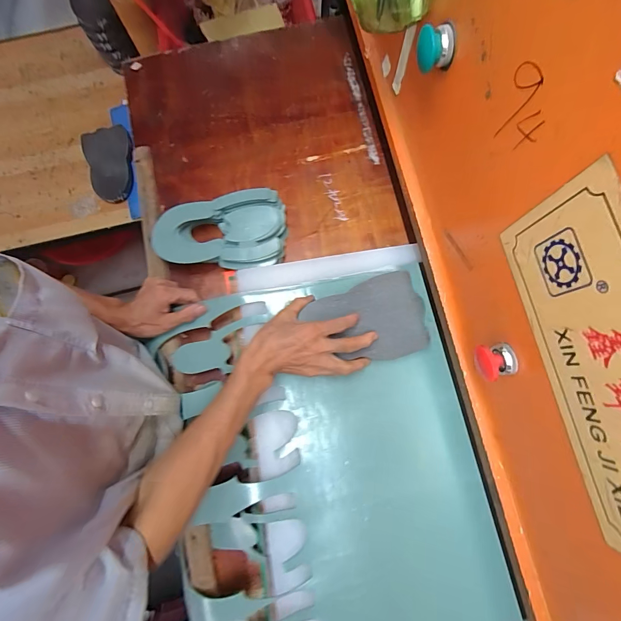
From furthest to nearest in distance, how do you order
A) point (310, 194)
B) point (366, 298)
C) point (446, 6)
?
point (310, 194) → point (366, 298) → point (446, 6)

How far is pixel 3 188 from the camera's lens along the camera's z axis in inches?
32.90

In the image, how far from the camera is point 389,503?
483mm

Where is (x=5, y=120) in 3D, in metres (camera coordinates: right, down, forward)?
(-0.791, -0.494, 0.881)

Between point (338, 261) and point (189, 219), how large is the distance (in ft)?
0.83

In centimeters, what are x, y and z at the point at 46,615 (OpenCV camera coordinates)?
(-17.5, 20.2, 22.4)

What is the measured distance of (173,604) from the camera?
118.3cm

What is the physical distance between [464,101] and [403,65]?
0.463 ft

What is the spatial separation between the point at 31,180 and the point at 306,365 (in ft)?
2.92

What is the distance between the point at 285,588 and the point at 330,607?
67mm

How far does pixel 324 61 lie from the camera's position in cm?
66.2

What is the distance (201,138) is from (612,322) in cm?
66.2

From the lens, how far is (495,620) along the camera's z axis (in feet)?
1.48

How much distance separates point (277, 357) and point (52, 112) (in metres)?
0.95

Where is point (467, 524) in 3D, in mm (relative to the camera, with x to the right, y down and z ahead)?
(220, 300, 476)

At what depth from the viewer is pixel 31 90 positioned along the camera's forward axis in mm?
893

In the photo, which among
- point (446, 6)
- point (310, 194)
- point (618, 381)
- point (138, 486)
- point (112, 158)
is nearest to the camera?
point (618, 381)

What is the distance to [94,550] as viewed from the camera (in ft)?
0.90

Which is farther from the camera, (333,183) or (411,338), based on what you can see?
(333,183)

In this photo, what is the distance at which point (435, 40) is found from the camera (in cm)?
33.0

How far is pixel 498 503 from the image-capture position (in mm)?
414

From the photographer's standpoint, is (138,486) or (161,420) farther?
(161,420)
